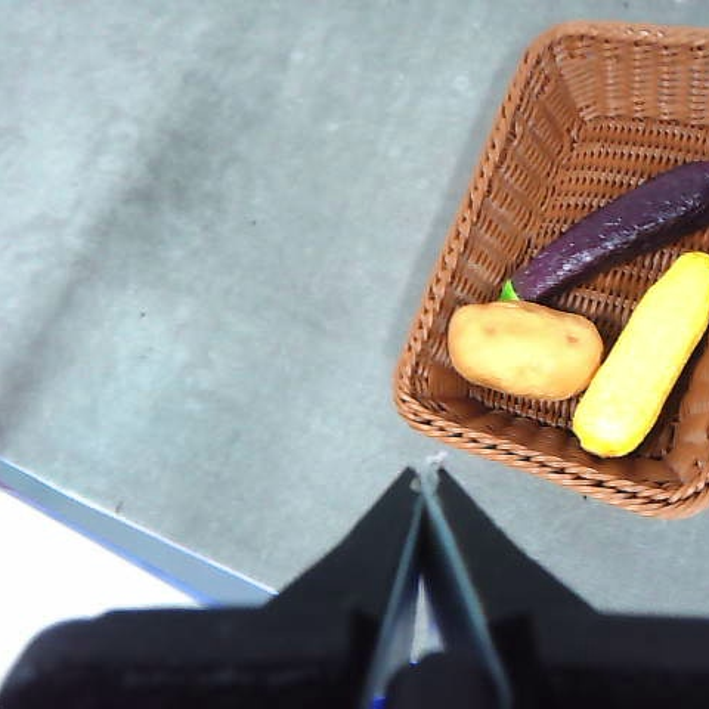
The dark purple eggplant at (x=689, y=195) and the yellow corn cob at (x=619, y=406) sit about 13.6 centimetres from each other.
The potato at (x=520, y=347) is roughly 5.3 centimetres across.
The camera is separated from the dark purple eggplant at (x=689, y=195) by 39.5 centimetres.
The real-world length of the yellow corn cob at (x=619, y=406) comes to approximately 13.3 centimetres.
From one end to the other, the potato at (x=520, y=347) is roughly 8.9 centimetres.
